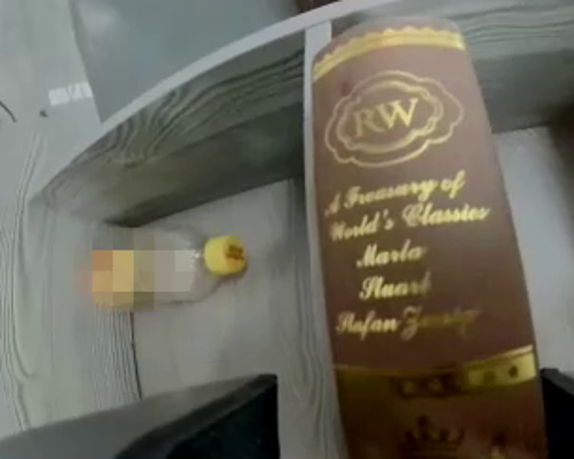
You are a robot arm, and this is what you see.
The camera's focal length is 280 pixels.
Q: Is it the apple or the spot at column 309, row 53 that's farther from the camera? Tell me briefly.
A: This photo doesn't show any apple.
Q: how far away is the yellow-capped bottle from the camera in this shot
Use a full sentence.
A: In this image, the depth of the yellow-capped bottle is roughly 25.2 cm.
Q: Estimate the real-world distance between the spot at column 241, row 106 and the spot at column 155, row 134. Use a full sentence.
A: The spot at column 155, row 134 lies at a distance from the spot at column 241, row 106 of about 6.4 cm.
